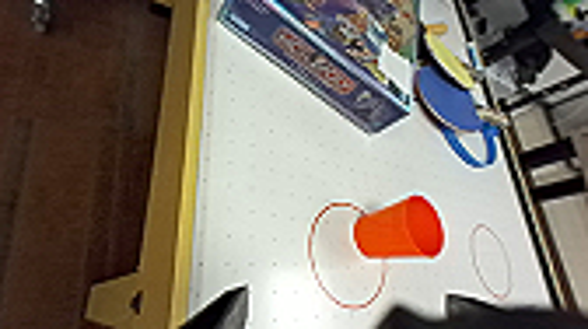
Prompt: How long is the orange cup from one end to the other?
Response: ~101mm

Prompt: How wide is the orange cup, for grasping purposes?
Response: ~54mm

Prompt: Estimate the camera's range to the orange cup.
Response: ~348mm

